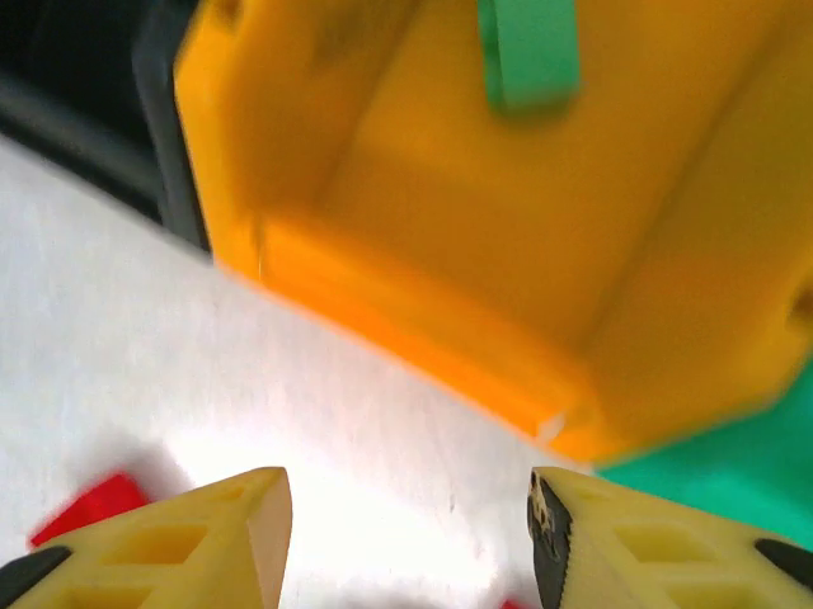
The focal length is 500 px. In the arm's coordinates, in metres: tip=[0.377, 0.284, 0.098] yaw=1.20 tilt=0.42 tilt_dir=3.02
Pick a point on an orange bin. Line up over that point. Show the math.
Orange bin: at (591, 263)
Going straight down, the gripper lands at: (433, 394)
Offset right in the picture ≈ 0.050 m
Offset up in the picture ≈ 0.044 m
Picture right, in the arm's axes = (cos(yaw), sin(yaw)) = (cos(1.20), sin(1.20)) = (0.362, 0.932)
Picture up, in the arm's axes = (-sin(yaw), cos(yaw)) = (-0.932, 0.362)
Move = offset right × picture right + offset up × picture up = 0.050 × (0.362, 0.932) + 0.044 × (-0.932, 0.362) = (-0.023, 0.063) m
Target = tip + move = (0.377, 0.284) + (-0.023, 0.063) = (0.354, 0.347) m
Length of the move = √((-0.023)² + 0.063²) = 0.067 m
Already lined up (within 0.02 m)? 0.067 ≥ 0.02, so no
